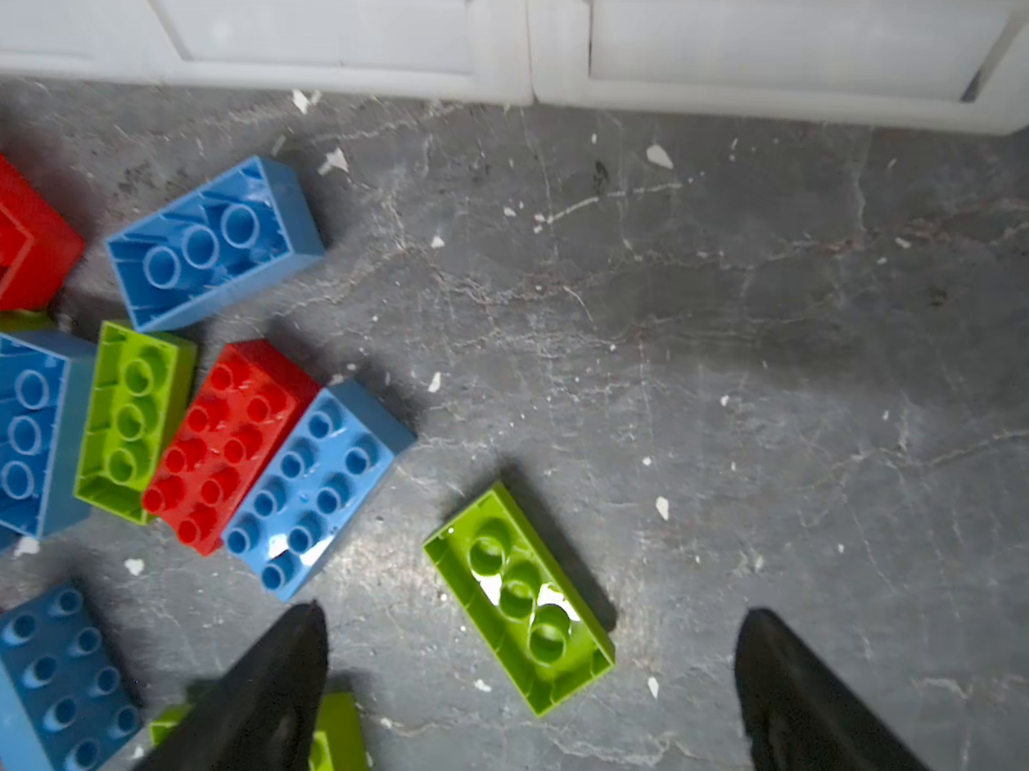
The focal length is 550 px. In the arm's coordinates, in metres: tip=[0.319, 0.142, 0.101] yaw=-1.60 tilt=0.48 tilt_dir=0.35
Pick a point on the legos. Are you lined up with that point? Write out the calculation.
Legos: at (223, 447)
Going straight down, the gripper lands at: (579, 473)
Error right in the picture ≈ -0.115 m
Error up in the picture ≈ 0.010 m
Picture right, in the arm's axes = (cos(yaw), sin(yaw)) = (cos(-1.60), sin(-1.60)) = (-0.029, -1.000)
Picture up, in the arm's axes = (-sin(yaw), cos(yaw)) = (1.000, -0.029)
Move = error right · picture right + error up · picture up = -0.115 · (-0.029, -1.000) + 0.010 · (1.000, -0.029) = (0.013, 0.115) m
Target = tip + move = (0.319, 0.142) + (0.013, 0.115) = (0.332, 0.257) m
Length of the move = √(0.013² + 0.115²) = 0.116 m
Lined up (within 0.02 m)? 0.116 ≥ 0.02, so no
